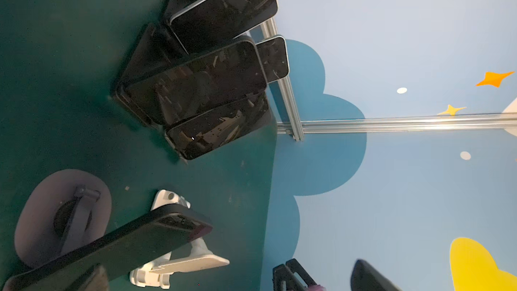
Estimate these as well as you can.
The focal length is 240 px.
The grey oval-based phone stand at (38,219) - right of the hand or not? no
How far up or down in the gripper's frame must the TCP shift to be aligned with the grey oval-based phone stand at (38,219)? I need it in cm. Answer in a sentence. Go 6.2 cm down.
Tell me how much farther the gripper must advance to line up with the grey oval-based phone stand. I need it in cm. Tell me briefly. Close to 8.7 cm.
